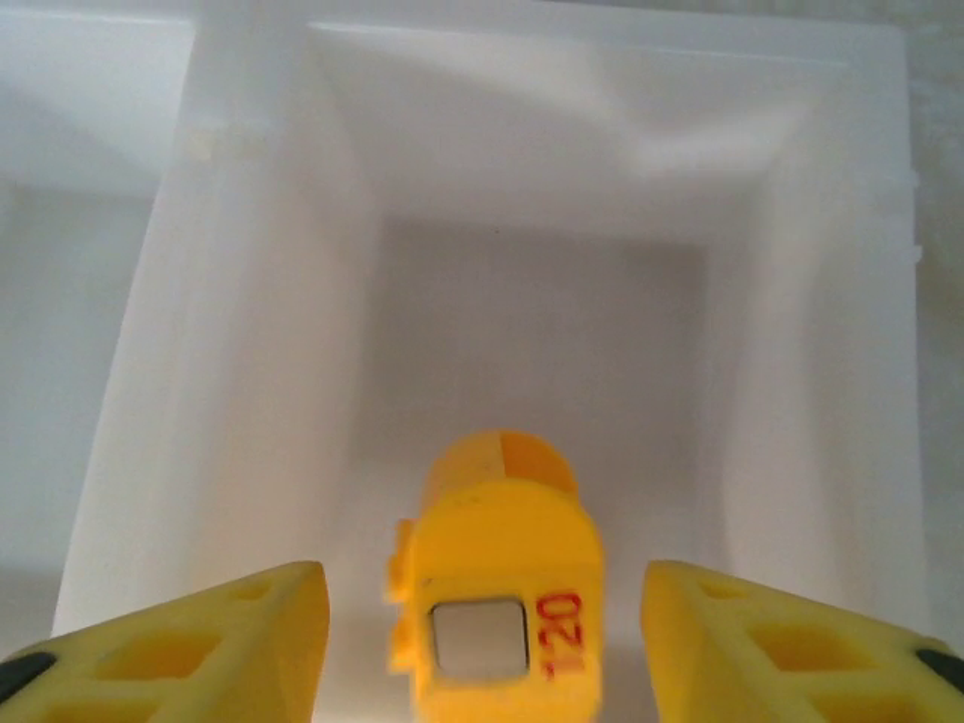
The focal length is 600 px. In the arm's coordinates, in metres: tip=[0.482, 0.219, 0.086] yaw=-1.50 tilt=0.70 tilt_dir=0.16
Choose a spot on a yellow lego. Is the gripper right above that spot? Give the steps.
Yellow lego: at (500, 520)
Going straight down, the gripper lands at: (494, 576)
Offset right in the image: about 0.001 m
Offset up in the image: about 0.011 m
Image right, in the arm's axes = (cos(yaw), sin(yaw)) = (cos(-1.50), sin(-1.50)) = (0.071, -0.997)
Image up, in the arm's axes = (-sin(yaw), cos(yaw)) = (0.997, 0.071)
Move = offset right * image right + offset up * image up = 0.001 * (0.071, -0.997) + 0.011 * (0.997, 0.071) = (0.011, 0.000) m
New position = tip + move = (0.482, 0.219) + (0.011, 0.000) = (0.493, 0.219) m
Length of the move = sqrt(0.011^2 + 0.000^2) = 0.011 m
Lined up (within 0.02 m)? 0.011 < 0.02, so yes
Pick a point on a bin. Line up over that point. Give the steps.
Bin: at (241, 348)
Going straight down, the gripper lands at: (494, 576)
Offset right in the image: about -0.040 m
Offset up in the image: about 0.039 m
Image right, in the arm's axes = (cos(yaw), sin(yaw)) = (cos(-1.50), sin(-1.50)) = (0.071, -0.997)
Image up, in the arm's axes = (-sin(yaw), cos(yaw)) = (0.997, 0.071)
Move = offset right * image right + offset up * image up = -0.040 * (0.071, -0.997) + 0.039 * (0.997, 0.071) = (0.036, 0.043) m
New position = tip + move = (0.482, 0.219) + (0.036, 0.043) = (0.518, 0.262) m
Length of the move = sqrt(0.036^2 + 0.043^2) = 0.056 m
Already lined up (within 0.02 m)? 0.056 >= 0.02, so no
